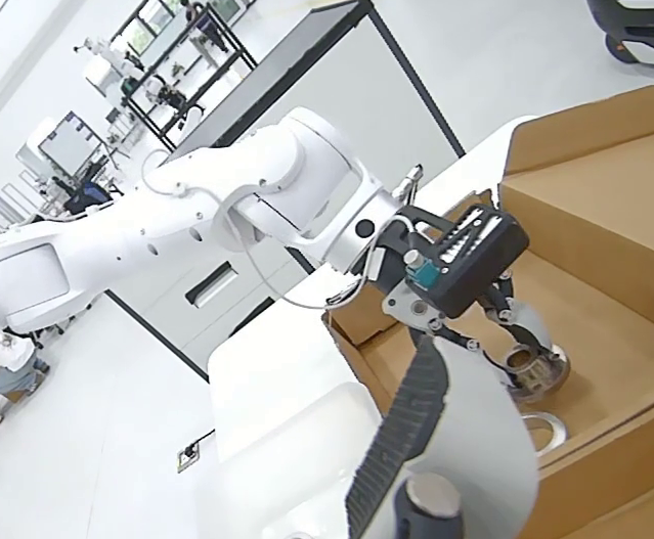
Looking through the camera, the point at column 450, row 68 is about 116.3 inches away.
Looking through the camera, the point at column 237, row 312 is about 42.6 inches away.
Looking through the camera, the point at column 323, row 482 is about 19.9 inches away.
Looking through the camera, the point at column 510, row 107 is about 90.7 inches away.
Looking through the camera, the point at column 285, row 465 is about 19.0 inches away.
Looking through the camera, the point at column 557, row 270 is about 21.9 inches away.
